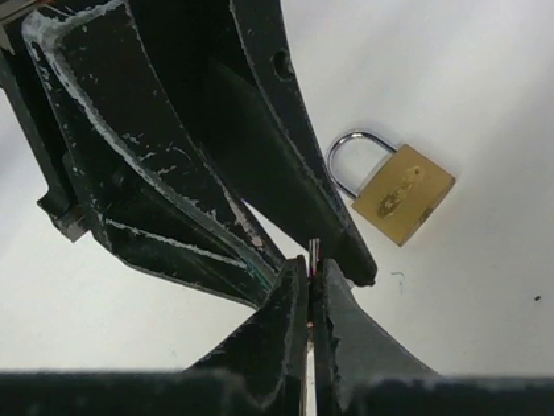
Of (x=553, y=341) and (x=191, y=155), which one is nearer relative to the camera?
(x=191, y=155)

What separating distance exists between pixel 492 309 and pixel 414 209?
3.62 inches

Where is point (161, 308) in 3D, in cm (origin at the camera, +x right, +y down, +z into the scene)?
(-9.6, 8.5, 49.0)

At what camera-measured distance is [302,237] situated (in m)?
0.20

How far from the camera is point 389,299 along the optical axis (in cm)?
42.5

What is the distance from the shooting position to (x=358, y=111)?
1.585ft

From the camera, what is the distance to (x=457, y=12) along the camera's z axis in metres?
0.48

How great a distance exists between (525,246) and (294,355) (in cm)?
36.3

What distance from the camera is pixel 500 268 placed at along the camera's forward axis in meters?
0.40

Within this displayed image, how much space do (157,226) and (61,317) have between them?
14.97 inches

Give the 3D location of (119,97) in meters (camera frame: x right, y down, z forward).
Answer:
(-0.038, -0.027, 0.140)

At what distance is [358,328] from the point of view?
9.6 cm

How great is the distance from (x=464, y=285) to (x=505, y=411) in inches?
15.70

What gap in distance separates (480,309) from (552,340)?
0.05m

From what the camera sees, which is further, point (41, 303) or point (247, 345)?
point (41, 303)

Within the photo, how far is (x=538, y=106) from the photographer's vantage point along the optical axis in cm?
43.0

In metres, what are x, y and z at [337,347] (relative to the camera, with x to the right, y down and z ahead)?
(0.009, 0.021, 0.087)

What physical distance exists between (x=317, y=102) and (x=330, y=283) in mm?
395

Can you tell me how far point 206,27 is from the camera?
17.0cm

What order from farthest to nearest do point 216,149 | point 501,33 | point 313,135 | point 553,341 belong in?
point 501,33, point 553,341, point 216,149, point 313,135

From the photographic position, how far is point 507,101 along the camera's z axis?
440 mm

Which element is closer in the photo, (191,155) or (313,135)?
(191,155)

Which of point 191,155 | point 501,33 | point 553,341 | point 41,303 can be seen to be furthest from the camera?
point 41,303
